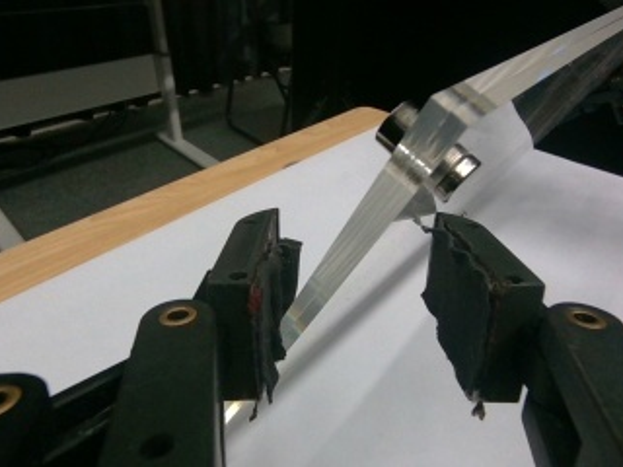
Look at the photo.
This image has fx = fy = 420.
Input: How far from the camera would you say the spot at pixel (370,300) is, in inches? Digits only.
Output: 13.1
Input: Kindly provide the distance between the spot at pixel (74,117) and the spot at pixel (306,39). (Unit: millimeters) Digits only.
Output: 1263
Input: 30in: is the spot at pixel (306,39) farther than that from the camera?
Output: Yes
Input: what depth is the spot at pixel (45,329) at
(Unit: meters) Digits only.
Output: 0.297
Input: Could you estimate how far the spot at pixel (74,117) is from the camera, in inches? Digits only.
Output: 79.0
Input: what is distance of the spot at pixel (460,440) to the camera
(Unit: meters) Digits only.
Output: 0.244
